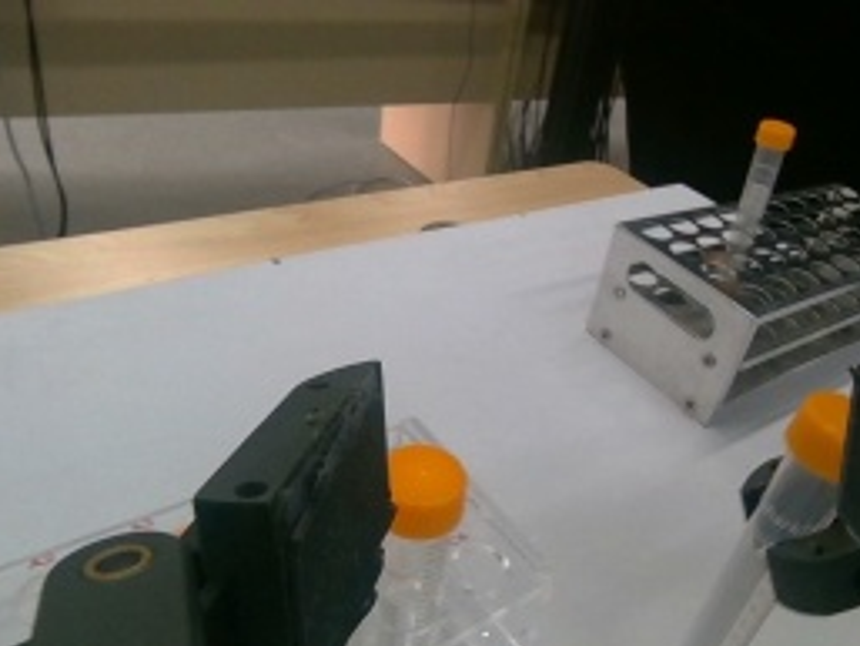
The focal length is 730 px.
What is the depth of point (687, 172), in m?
1.446
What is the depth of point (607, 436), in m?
0.378
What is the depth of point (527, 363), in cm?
41.4
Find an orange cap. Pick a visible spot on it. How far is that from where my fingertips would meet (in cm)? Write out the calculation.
Where the fingertips would meet: at (605, 414), depth ≈ 11.2 cm
Orange cap: at (426, 470), depth ≈ 16.6 cm
Forward = object depth - fingertip depth = 16.6 - 11.2 = 5.4 cm
Right of the fingertips ≈ -3.6 cm
Down from the fingertips ≈ 1.4 cm
Straight-line distance = sqrt(forward^2 + right^2 + down^2) = sqrt(5.4^2 + (-3.6)^2 + 1.4^2) = 6.6 cm
